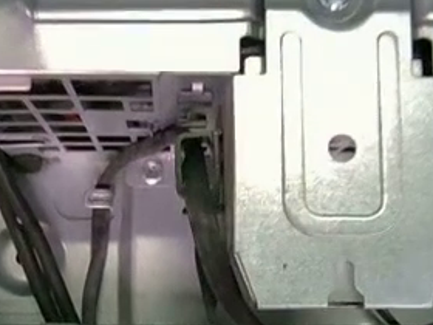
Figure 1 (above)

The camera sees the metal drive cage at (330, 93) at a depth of 6 inches.
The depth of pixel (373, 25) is 6 inches.
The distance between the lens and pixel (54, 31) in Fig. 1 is 6 inches.
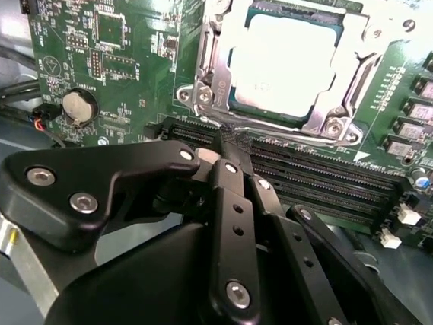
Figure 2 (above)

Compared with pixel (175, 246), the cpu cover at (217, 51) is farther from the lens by 3 inches.
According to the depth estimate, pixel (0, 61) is 8 inches from the camera.
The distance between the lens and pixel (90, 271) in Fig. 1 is 9 inches.
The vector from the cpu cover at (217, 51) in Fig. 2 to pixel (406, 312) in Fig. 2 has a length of 5 inches.
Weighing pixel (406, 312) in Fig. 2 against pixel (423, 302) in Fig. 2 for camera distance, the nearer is pixel (406, 312) in Fig. 2.
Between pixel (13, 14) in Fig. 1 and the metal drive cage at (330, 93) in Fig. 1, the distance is 3 inches.
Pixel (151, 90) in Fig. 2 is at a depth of 7 inches.
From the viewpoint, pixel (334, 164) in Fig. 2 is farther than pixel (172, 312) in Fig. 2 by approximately 4 inches.
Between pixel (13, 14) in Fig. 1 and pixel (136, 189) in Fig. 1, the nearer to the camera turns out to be pixel (13, 14) in Fig. 1.
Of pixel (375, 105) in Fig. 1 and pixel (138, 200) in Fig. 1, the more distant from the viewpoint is pixel (138, 200) in Fig. 1.
